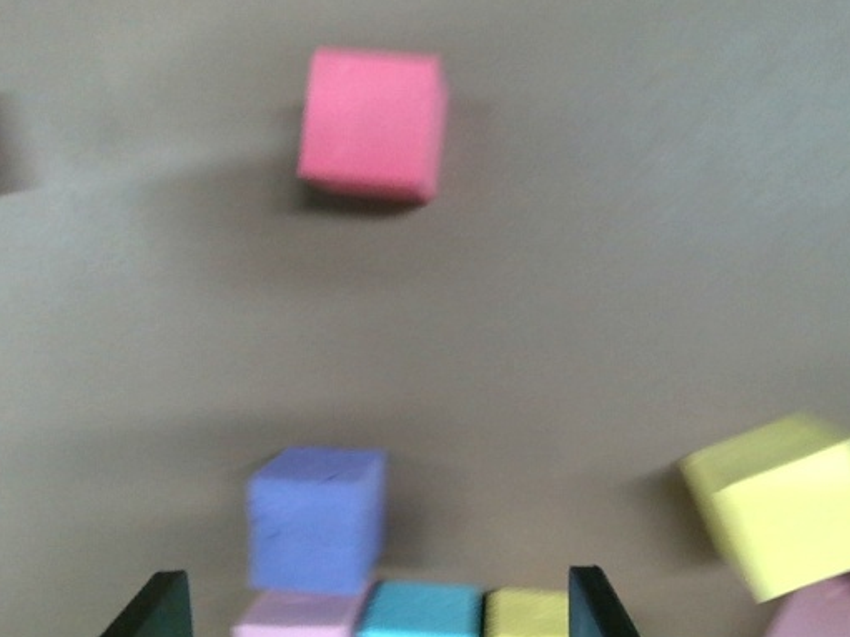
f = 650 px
### Measured horizontally, which is nearer the right border of the photo: the pink block seen at column 375, row 115 or the matte yellow foam cube seen at column 789, row 493?
the matte yellow foam cube

### Suppose the planner flips the frame vertically. Which side, right or left, holds the matte yellow foam cube seen at column 789, row 493?
right

